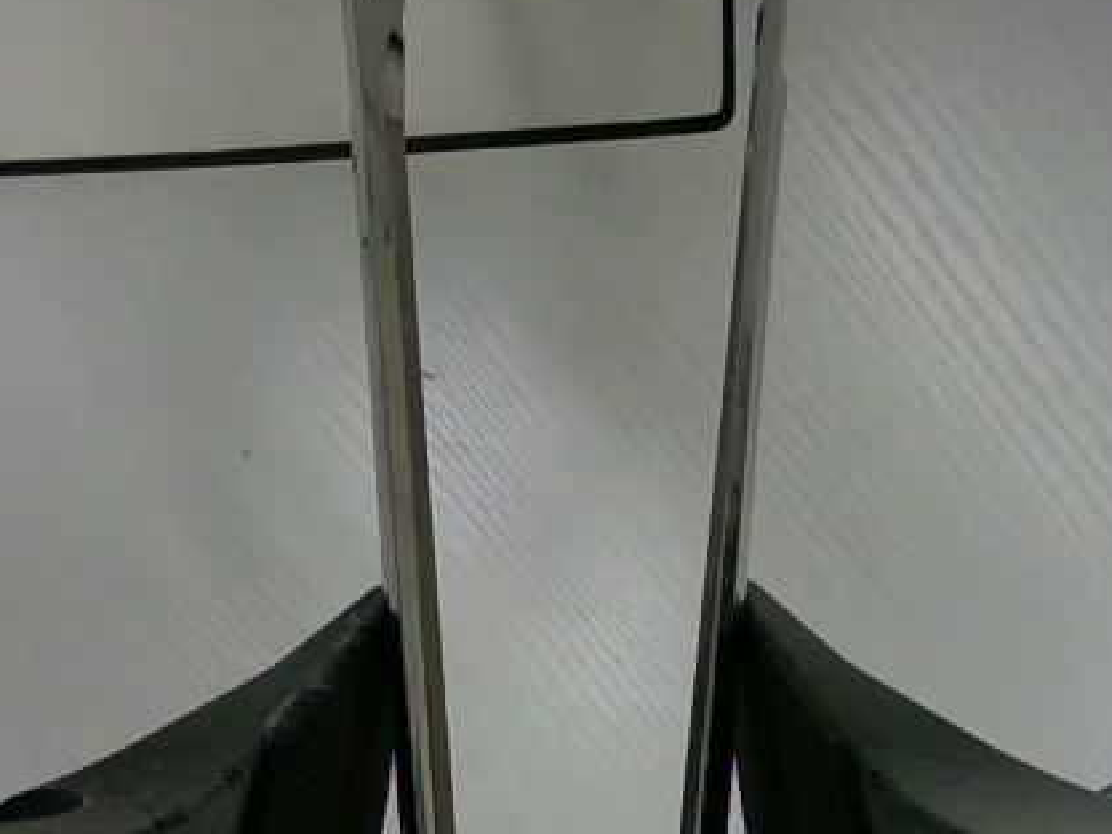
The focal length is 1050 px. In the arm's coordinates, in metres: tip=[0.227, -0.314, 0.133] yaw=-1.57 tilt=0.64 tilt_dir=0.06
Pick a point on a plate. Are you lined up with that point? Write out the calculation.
Plate: at (20, 19)
Going straight down, the gripper lands at: (585, 433)
Error right in the picture ≈ -0.129 m
Error up in the picture ≈ 0.100 m
Picture right, in the arm's axes = (cos(yaw), sin(yaw)) = (cos(-1.57), sin(-1.57)) = (0.001, -1.000)
Picture up, in the arm's axes = (-sin(yaw), cos(yaw)) = (1.000, 0.001)
Move = error right × picture right + error up × picture up = -0.129 × (0.001, -1.000) + 0.100 × (1.000, 0.001) = (0.100, 0.129) m
New position = tip + move = (0.227, -0.314) + (0.100, 0.129) = (0.327, -0.185) m
Length of the move = √(0.100² + 0.129²) = 0.163 m
Lined up (within 0.02 m)? 0.163 ≥ 0.02, so no
